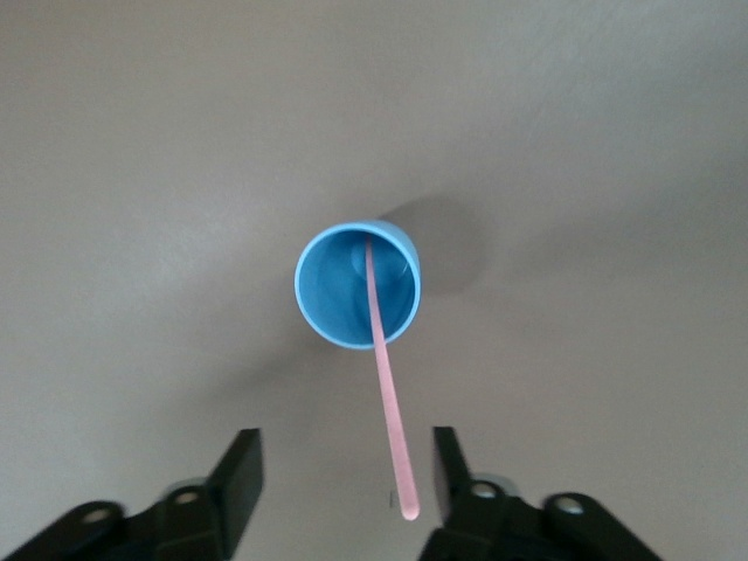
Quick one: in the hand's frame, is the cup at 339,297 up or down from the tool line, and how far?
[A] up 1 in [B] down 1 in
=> [A] up 1 in
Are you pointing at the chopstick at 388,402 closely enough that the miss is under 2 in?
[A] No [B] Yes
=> [B] Yes
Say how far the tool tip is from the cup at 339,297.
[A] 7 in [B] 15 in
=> [A] 7 in
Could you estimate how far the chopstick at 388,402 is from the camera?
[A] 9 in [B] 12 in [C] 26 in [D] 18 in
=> [A] 9 in
